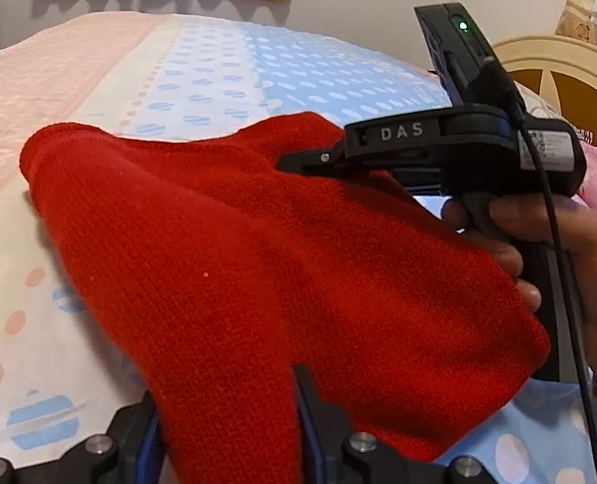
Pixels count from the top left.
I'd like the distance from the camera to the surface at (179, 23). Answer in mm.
875 mm.
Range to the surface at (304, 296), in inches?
5.0 in.
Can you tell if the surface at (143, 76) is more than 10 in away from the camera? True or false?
True.
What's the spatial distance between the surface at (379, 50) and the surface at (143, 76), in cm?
213.5 cm.
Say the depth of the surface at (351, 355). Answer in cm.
12.5 cm.
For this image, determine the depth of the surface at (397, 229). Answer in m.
0.139 m.
